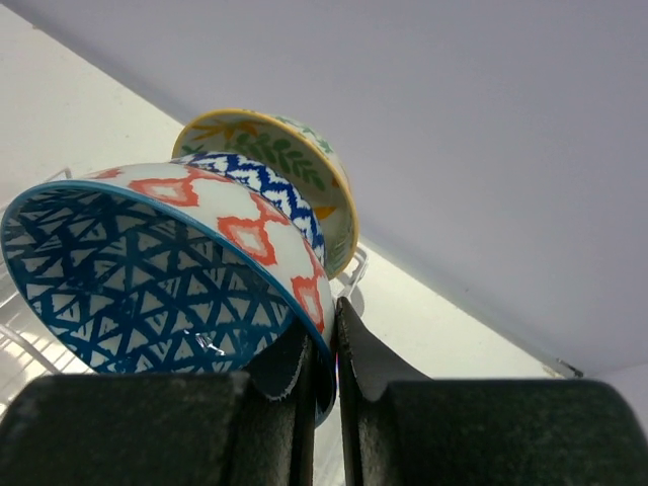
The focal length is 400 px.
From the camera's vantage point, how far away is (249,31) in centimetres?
47.6

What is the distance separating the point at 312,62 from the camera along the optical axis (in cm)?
47.2

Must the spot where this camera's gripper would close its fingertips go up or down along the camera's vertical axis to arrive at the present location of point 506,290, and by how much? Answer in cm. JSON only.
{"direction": "down", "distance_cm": 4.5}

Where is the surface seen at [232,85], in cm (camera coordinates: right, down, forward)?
(-13.6, -22.4, 54.2)

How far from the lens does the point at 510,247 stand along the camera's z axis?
549 mm

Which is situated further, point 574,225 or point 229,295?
point 574,225

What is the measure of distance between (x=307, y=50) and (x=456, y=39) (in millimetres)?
170

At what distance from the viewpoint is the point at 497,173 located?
1.566 ft

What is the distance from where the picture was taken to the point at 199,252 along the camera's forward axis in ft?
0.54

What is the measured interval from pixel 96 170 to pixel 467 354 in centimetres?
57.6

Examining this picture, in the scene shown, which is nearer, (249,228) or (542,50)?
(249,228)

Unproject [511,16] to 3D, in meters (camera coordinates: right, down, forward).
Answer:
(0.165, -0.213, 0.360)

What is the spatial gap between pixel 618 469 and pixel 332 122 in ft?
1.72

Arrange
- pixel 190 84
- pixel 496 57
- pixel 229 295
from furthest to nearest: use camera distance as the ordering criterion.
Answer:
pixel 190 84, pixel 496 57, pixel 229 295

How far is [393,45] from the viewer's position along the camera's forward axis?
42.0 cm

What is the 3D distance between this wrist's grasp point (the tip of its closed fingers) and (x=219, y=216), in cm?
6.4

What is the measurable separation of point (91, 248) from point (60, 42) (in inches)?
24.79

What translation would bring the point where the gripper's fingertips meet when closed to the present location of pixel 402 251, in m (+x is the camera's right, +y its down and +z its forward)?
(0.113, -0.014, 0.484)

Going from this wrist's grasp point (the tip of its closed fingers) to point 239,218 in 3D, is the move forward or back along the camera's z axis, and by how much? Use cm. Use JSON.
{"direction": "back", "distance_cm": 5.0}

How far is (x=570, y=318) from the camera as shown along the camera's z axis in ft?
1.97

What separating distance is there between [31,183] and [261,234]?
50.6 cm

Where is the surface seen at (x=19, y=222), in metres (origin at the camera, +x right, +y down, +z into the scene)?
(-0.100, -0.009, 0.126)

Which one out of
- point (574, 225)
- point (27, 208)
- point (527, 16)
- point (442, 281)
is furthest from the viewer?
point (442, 281)

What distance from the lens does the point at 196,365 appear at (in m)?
0.17

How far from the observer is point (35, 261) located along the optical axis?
0.14 m

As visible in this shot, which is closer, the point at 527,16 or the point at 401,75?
the point at 527,16
